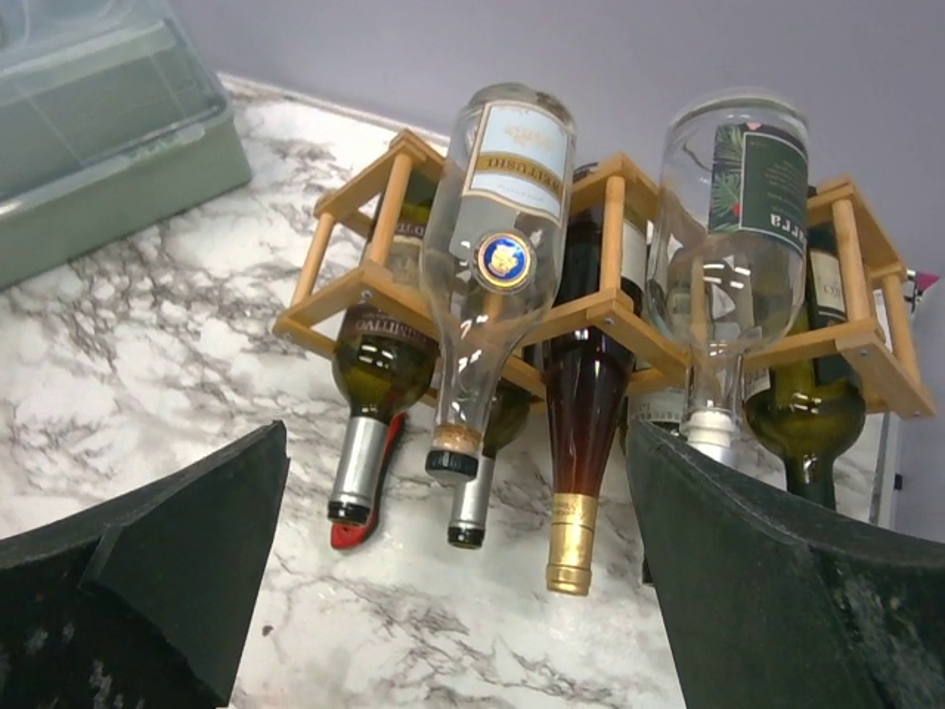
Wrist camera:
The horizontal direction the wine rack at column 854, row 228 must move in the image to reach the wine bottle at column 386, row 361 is left.
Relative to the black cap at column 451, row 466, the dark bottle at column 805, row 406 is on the right in the image.
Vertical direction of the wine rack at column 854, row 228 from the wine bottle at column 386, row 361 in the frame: up
